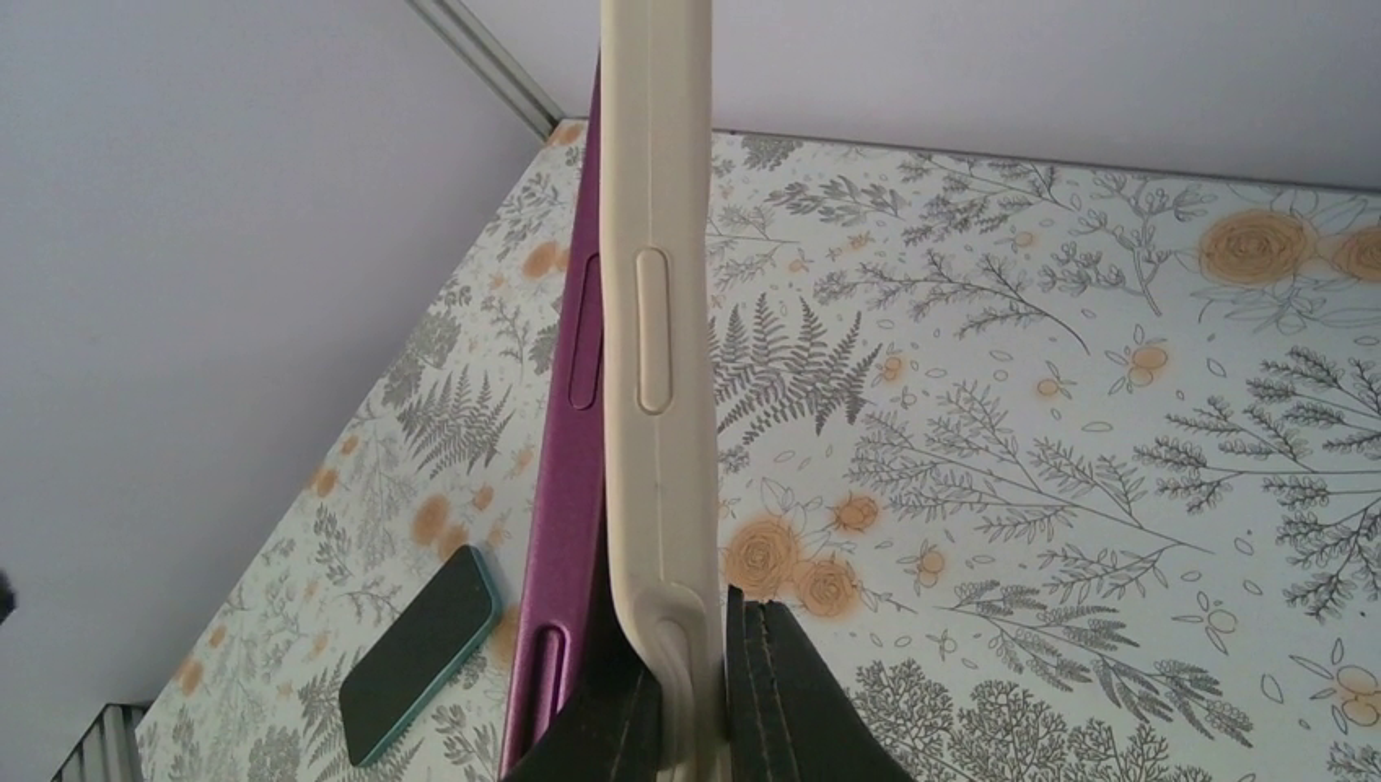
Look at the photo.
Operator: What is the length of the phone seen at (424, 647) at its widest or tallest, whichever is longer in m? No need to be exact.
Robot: 0.15 m
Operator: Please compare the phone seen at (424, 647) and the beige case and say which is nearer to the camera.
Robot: The beige case
